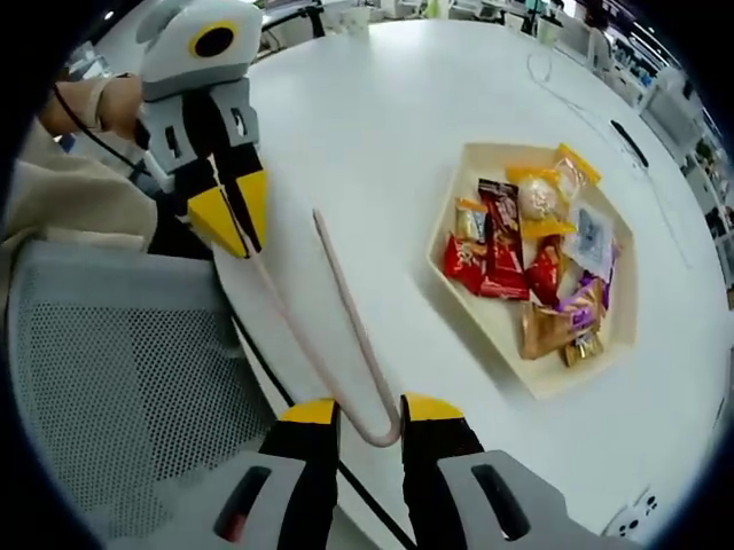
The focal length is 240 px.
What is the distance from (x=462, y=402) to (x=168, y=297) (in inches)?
9.83

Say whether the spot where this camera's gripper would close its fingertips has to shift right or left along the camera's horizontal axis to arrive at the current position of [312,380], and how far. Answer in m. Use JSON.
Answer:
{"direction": "left", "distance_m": 0.053}

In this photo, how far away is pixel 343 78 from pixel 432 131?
0.631 feet

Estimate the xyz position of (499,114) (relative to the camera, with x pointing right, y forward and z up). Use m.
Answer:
(0.161, 0.216, 0.213)

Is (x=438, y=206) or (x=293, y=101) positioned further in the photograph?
(x=293, y=101)

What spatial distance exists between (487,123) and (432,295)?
22.0cm

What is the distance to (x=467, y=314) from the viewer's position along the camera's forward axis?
6.35 inches

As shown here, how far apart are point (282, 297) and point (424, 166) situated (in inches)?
6.60

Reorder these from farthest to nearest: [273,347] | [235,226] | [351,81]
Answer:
[351,81]
[273,347]
[235,226]

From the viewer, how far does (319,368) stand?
16.0 cm

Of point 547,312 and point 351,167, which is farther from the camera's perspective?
point 351,167

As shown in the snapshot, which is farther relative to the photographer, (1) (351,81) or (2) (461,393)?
(1) (351,81)

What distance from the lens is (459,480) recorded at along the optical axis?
4.4 centimetres

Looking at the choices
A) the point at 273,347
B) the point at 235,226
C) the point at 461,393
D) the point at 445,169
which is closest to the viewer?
the point at 235,226

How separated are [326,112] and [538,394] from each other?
1.163 feet

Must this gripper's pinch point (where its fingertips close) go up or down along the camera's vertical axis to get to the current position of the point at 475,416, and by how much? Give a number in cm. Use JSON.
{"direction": "down", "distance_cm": 3.7}

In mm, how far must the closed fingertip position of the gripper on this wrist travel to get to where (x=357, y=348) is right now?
43

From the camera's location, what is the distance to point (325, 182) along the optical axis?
0.679ft

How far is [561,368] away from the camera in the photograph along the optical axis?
12.6 centimetres

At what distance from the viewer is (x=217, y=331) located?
0.180m

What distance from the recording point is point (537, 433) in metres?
0.128

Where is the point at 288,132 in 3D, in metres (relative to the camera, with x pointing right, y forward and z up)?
(-0.099, 0.239, 0.183)

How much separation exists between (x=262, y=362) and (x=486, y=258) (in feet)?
0.599

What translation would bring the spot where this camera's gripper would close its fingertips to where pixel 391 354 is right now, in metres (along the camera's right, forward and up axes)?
(0.003, 0.033, 0.007)

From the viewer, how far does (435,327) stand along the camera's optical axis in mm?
162

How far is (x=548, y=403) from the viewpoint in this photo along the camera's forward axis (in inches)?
5.23

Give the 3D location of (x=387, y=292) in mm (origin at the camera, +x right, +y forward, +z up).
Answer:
(11, 172, -6)
